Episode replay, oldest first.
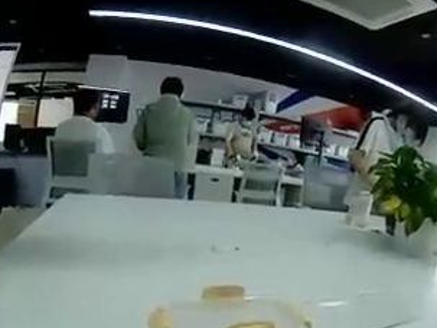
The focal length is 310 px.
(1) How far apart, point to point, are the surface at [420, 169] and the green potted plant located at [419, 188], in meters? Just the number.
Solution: 0.07
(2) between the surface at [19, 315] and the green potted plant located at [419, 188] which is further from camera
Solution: green potted plant located at [419, 188]
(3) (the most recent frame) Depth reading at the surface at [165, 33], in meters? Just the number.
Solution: 5.24
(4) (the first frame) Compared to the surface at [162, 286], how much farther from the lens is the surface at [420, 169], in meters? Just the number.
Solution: 0.35
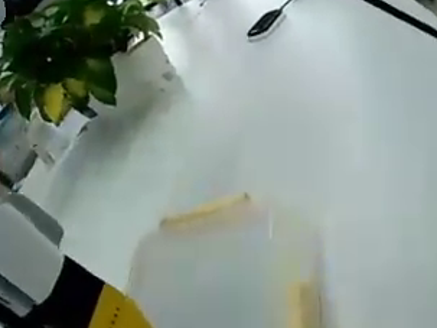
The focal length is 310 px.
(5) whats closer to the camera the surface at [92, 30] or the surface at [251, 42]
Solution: surface at [92, 30]
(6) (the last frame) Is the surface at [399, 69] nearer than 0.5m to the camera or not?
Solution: yes
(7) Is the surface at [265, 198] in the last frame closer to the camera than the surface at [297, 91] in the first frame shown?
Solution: yes
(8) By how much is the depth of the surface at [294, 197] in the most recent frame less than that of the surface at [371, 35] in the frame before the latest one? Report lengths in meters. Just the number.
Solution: 3.47
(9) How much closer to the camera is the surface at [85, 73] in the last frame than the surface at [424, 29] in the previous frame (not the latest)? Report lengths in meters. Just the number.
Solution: 2.47
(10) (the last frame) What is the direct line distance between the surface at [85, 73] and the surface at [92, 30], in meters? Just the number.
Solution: 0.07
